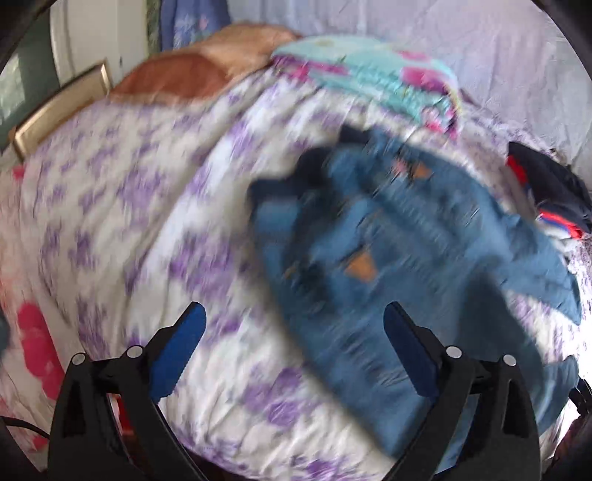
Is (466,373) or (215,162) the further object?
(215,162)

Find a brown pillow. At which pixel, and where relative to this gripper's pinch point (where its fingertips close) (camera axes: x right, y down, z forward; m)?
[178,74], offset (-0.238, -0.380, 0.195)

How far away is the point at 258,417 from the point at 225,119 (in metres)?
0.35

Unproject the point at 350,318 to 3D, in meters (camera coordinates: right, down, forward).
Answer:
(0.037, 0.050, 0.143)

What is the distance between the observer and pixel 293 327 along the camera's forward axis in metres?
0.15

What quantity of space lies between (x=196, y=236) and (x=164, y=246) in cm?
3.0

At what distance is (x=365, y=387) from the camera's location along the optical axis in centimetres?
12.3

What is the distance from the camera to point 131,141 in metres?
0.26

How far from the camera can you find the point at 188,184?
0.631ft

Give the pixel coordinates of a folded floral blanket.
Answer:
(370, 74)

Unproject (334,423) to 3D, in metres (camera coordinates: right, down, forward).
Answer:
(0.026, 0.120, 0.115)

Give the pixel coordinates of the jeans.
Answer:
[407,241]

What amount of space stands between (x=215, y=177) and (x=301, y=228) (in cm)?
11.4

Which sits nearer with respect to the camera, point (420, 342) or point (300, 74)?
point (420, 342)

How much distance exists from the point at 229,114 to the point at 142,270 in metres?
0.27

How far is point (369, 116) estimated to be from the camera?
0.34 m

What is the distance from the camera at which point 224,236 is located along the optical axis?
0.19 m

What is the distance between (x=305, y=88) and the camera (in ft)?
1.24

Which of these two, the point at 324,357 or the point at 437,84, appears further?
the point at 437,84

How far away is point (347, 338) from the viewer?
0.14 m
